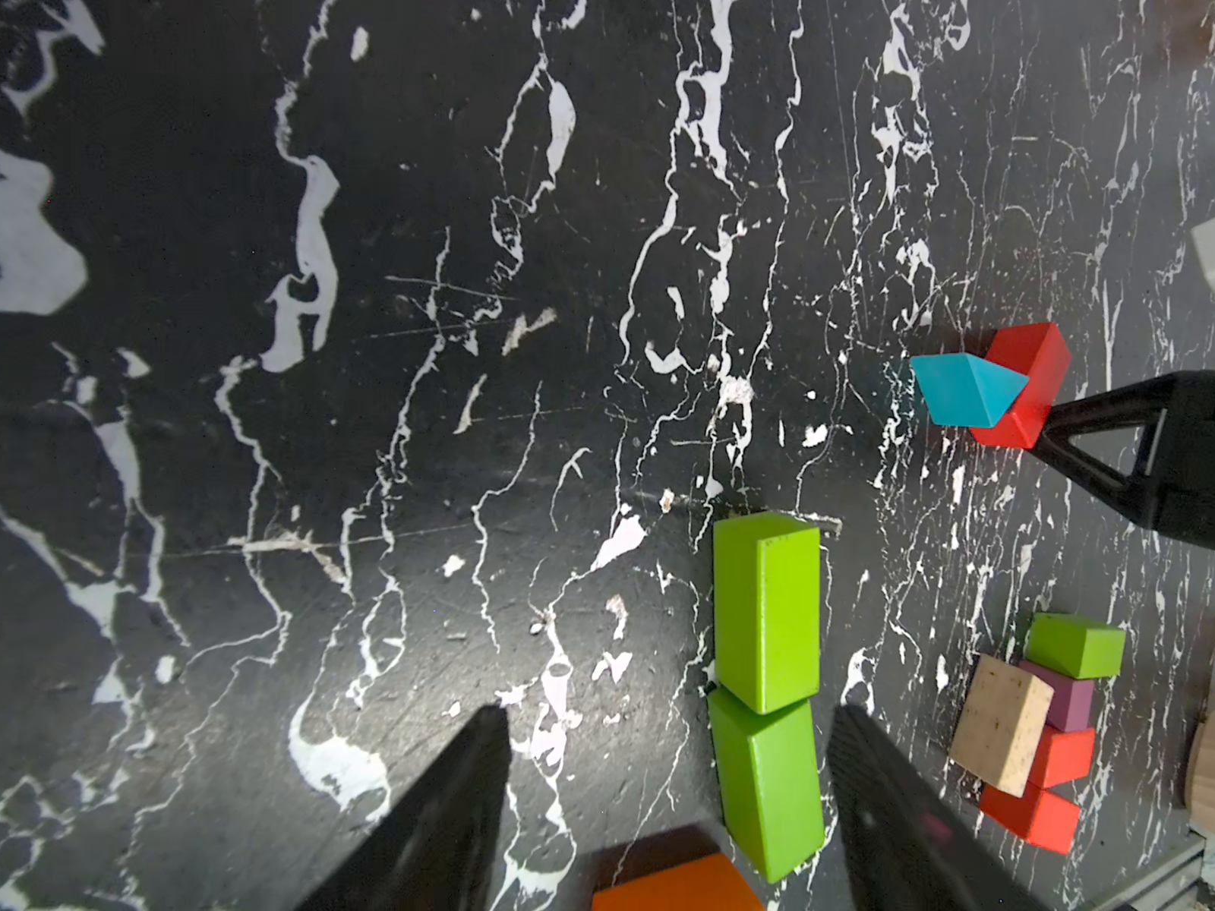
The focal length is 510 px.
**Question:** How wide do my fingers need to spread to hold the small green block at (1076, 647)?
**Answer:** Roughly 3.4 centimeters

**Question:** What is the longest dimension of the small green block at (1076, 647)?
**Answer:** Roughly 6.1 centimeters

**Question:** what is distance of the small green block at (1076, 647) to the camera
**Answer:** Roughly 30.6 centimeters

